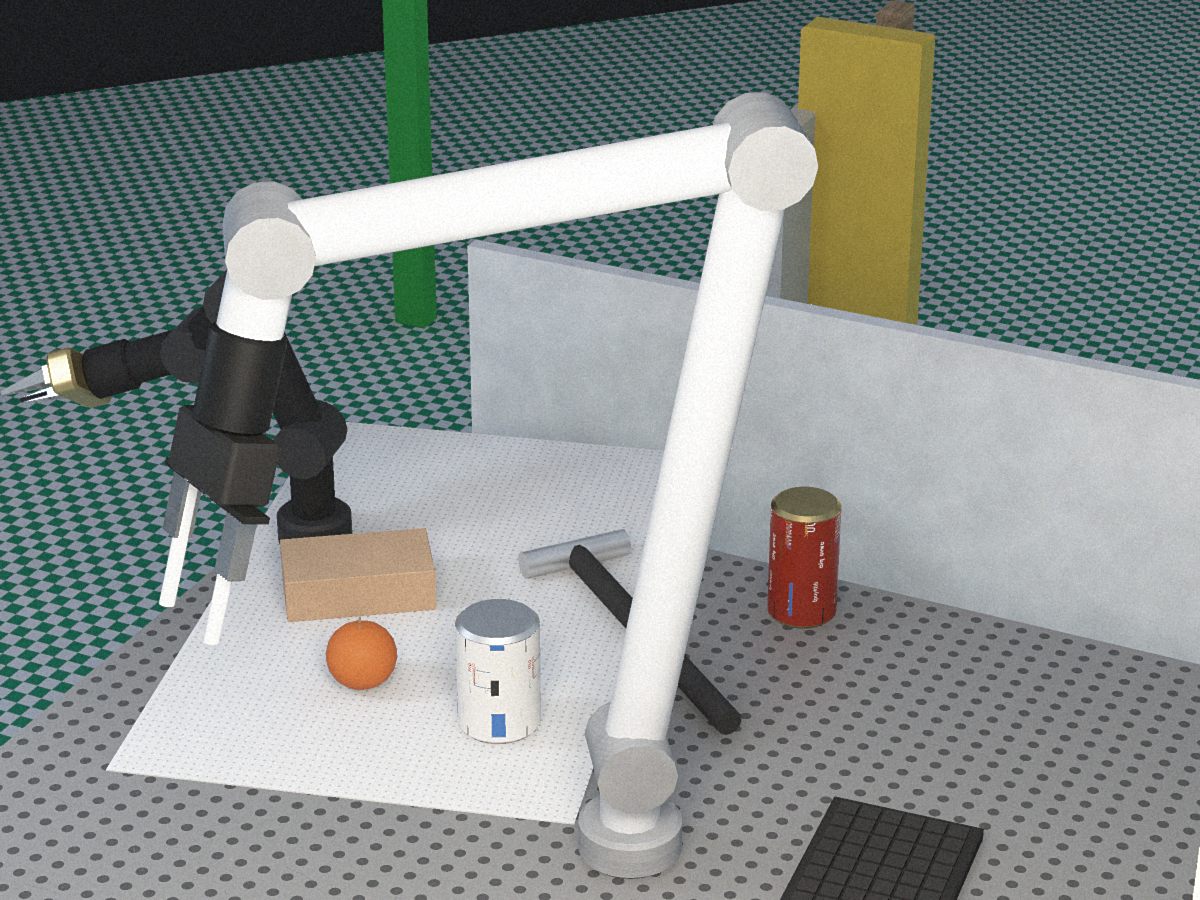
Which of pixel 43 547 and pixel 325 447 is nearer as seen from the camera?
pixel 325 447

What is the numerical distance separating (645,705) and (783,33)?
404.9 cm

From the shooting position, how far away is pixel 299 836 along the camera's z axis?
87.80 inches

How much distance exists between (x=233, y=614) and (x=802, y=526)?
21.66 inches

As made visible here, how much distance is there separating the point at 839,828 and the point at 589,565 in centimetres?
46.7

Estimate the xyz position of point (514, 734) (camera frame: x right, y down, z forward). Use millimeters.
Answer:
(-75, 251, 2343)

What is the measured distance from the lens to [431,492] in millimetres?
2757

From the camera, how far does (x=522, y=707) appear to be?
233.4 cm

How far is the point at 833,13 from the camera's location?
6109mm

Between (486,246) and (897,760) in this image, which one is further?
(486,246)

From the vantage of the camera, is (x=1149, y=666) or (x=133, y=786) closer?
(x=133, y=786)

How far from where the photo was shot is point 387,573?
2.52 m

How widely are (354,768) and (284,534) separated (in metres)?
0.39

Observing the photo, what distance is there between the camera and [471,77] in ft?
18.80

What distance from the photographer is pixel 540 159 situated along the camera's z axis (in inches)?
76.36

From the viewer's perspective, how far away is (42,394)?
270.3cm

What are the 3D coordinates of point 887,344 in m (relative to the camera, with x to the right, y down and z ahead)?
(0.306, -0.112, 2.832)
